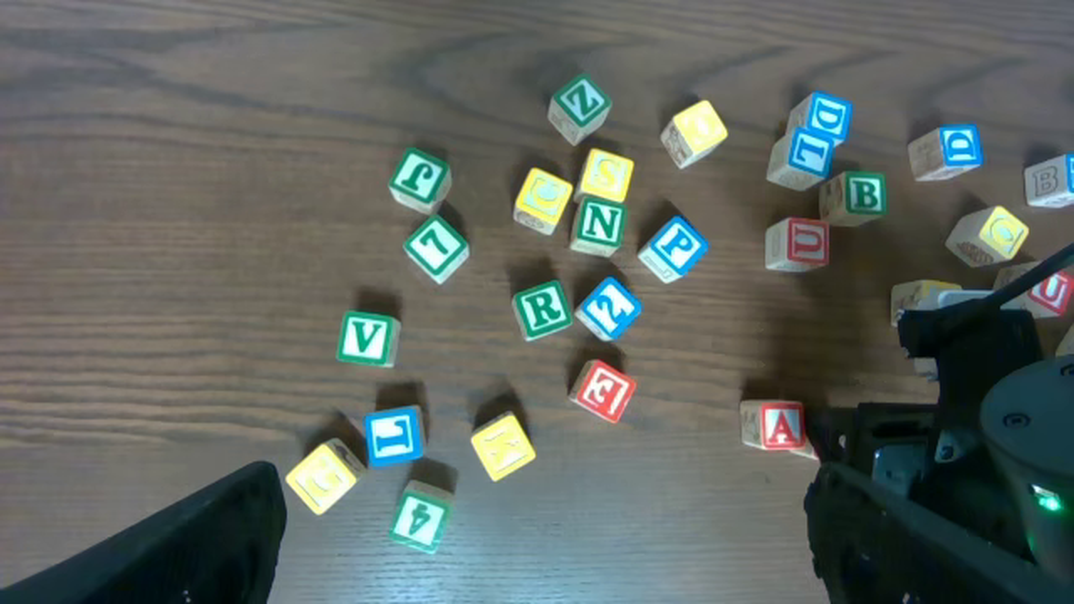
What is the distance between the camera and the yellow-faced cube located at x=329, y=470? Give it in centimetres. approx. 31.8 cm
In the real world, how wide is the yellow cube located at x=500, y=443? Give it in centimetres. approx. 3.0 cm
